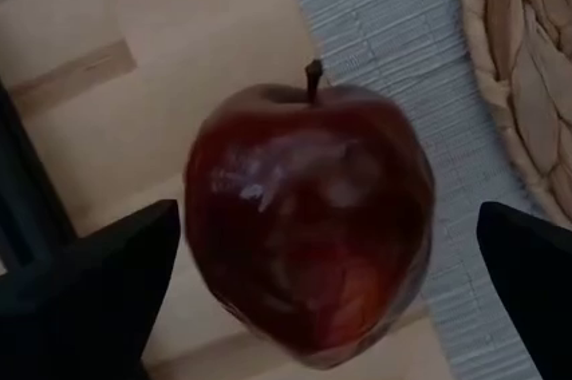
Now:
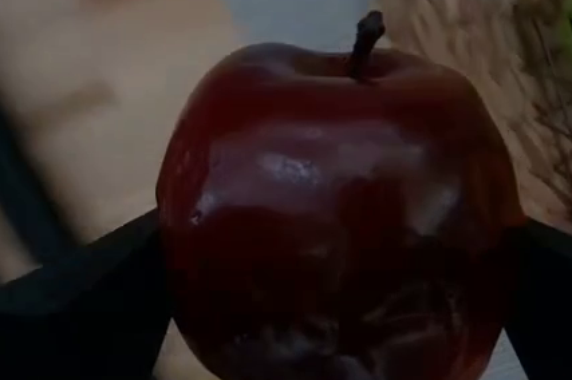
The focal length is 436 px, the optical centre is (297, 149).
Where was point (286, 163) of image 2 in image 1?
moved
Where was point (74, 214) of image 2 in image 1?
[77, 214]
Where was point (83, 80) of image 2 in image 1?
[95, 43]
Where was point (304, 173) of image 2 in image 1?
moved
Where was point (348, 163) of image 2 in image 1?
moved
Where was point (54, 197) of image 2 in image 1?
[53, 191]
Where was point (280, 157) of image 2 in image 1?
moved
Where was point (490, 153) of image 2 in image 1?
on the gripper
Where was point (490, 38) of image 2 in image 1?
out of view
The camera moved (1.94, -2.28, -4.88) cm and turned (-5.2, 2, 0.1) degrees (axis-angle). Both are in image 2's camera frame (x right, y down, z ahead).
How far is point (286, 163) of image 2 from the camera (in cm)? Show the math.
In image 1: it moved, so can't triangulate
Depth by eye ≈ 6.9 cm
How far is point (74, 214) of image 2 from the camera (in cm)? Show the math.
In image 1: (77, 214)
Lens distortion: small
With the camera's turn undone = (77, 214) rotated by (5.2, -2, -0.1) degrees = (60, 175)
Shift in y = 175 - 214 = -39 px
Pixels from centre = 175 - 149 = 26 px
Depth = (focal length * move down - pixels from centre * move ahead) / shift = (436 * (-2.28) - 26 * (-4.88)) / (-39) = (-994.08 - (-126.88)) / (-39) = -867.2 / (-39) = 22.2 cm
